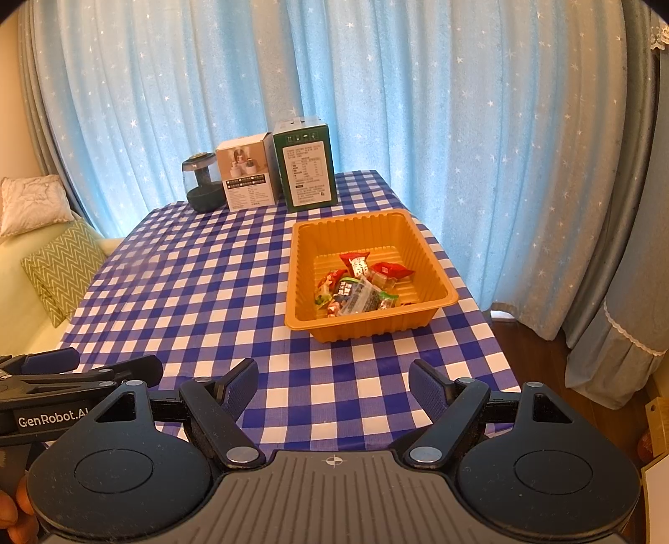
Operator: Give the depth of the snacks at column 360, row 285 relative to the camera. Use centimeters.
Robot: approx. 45.9 cm
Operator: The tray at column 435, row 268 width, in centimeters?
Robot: approx. 21.8 cm
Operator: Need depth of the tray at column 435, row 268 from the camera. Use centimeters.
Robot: approx. 42.2 cm
